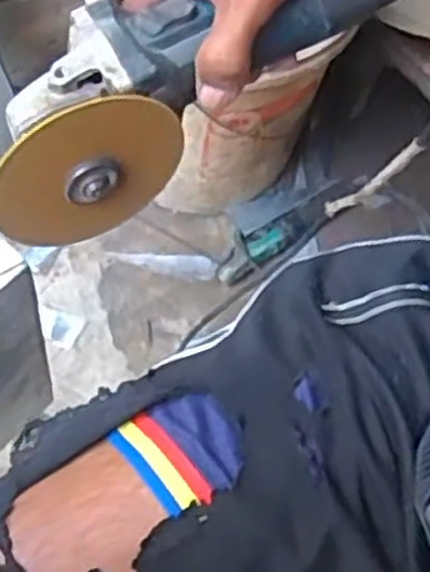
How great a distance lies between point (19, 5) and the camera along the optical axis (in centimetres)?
96.1

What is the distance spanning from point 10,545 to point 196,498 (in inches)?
3.58

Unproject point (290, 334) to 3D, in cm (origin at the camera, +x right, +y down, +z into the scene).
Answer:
(4.1, 2.5, 45.8)

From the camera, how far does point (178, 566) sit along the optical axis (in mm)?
401

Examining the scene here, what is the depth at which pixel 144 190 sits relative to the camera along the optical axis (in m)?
0.419

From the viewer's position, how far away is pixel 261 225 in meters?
1.064

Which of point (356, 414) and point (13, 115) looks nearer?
point (13, 115)

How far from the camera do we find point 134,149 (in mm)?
387

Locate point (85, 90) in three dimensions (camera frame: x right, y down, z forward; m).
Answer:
(-0.064, -0.096, 0.384)

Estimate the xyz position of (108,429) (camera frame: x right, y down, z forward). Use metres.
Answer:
(-0.056, 0.073, 0.426)

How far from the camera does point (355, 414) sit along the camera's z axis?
42.7 cm

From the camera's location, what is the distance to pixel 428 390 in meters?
0.444

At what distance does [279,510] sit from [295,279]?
136 millimetres

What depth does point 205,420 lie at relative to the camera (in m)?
0.417

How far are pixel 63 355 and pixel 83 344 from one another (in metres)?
0.028

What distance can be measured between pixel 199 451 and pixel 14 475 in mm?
95

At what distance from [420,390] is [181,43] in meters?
0.219

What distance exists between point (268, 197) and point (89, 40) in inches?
28.18

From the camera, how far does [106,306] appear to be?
0.999m
